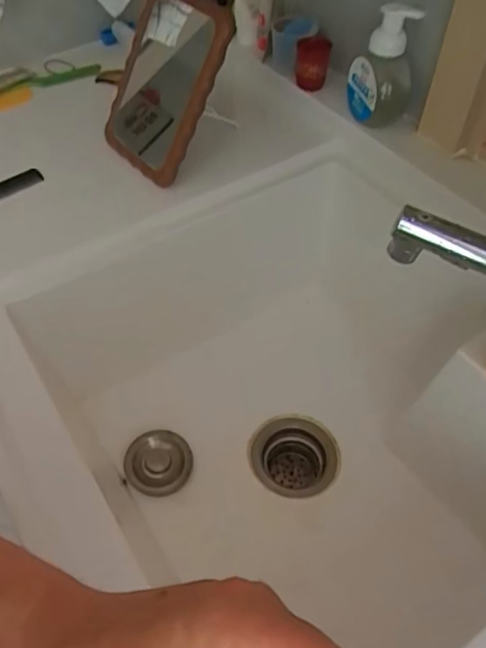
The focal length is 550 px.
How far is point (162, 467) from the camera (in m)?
0.679
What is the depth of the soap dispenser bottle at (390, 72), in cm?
67.5
